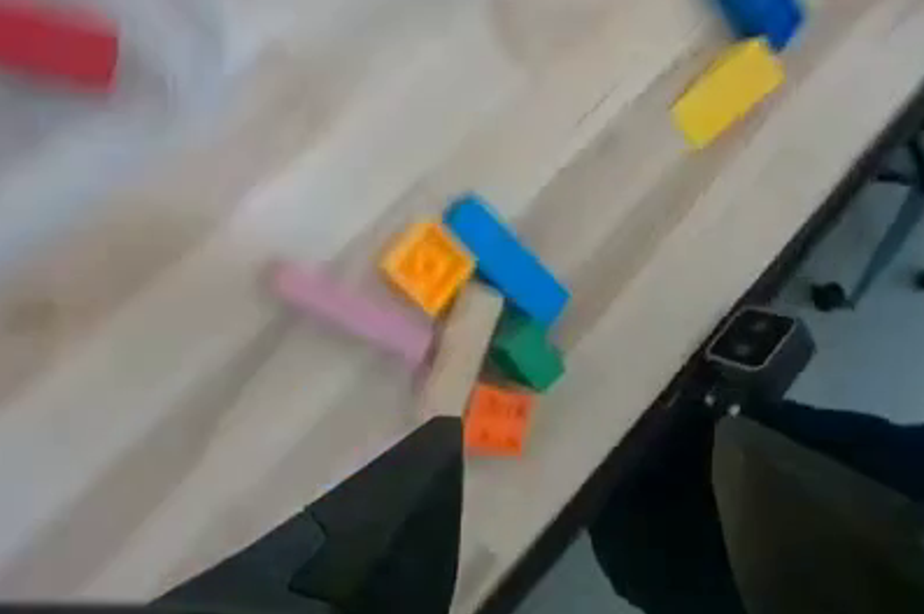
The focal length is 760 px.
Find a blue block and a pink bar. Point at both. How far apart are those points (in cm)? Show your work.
Blue block: at (508, 263), depth ≈ 37.2 cm
Pink bar: at (373, 319), depth ≈ 34.0 cm
Gap in the image plane ≈ 6.6 cm
Depth gap = 37.2 - 34.0 = 3.2 cm
Distance = √(gap in the image plane² + depth gap²) = √(6.6² + 3.2²) = 7.3 cm
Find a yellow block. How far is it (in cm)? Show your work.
Position in the image: (741, 77)
Opposite edges: (679, 131), (769, 53)
Size in pixels = √((769 - 679)² + (131 - 53)²) = 119 px
Physical size ≈ 6.6 cm
Depth = focal length · physical size / size in pixels = 760 · 6.6 / 119 = 42.2 cm
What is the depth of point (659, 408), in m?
0.44
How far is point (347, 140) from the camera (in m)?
0.34
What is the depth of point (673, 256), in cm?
43.8
